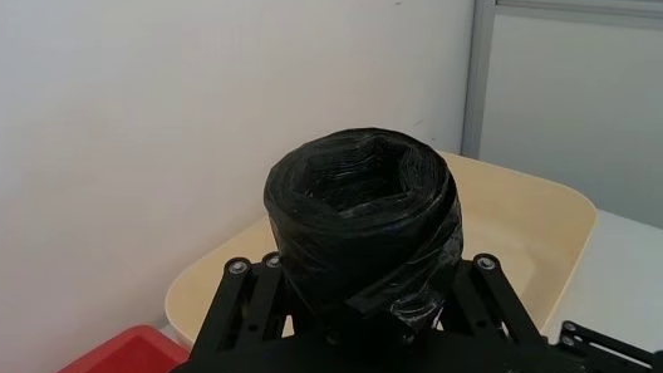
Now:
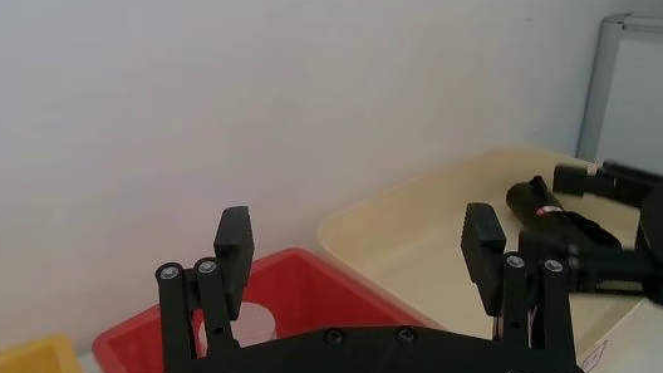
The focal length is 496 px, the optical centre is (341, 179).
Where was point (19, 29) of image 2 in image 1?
out of view
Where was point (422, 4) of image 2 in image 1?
[270, 0]
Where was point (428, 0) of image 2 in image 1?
out of view
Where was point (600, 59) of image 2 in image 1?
[477, 38]
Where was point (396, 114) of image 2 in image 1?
[255, 132]
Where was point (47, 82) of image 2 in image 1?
out of view
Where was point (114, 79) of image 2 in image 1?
out of view
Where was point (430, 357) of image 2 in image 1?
on the gripper
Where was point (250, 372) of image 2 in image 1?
on the gripper
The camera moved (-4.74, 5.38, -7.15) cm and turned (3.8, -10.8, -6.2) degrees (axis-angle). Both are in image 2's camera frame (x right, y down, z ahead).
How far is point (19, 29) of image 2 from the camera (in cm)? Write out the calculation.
In image 1: out of view, so can't triangulate
Depth by eye ≈ 30.7 cm
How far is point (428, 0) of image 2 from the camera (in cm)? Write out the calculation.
In image 1: out of view, so can't triangulate
Depth by eye ≈ 50.6 cm
